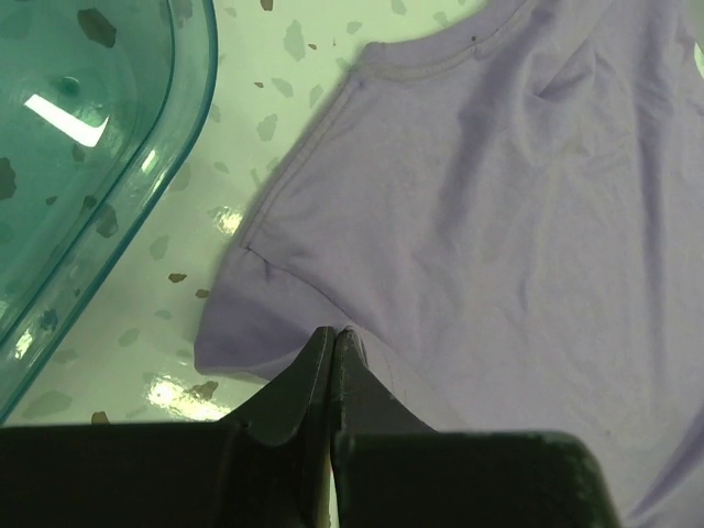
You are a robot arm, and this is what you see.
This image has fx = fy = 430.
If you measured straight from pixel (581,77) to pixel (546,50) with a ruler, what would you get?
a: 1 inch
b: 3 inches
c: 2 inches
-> c
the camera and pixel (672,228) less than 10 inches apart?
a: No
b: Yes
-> a
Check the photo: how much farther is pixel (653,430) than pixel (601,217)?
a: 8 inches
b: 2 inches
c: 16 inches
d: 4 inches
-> b
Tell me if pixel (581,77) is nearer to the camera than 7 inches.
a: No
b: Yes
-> a
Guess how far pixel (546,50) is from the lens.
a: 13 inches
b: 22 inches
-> a
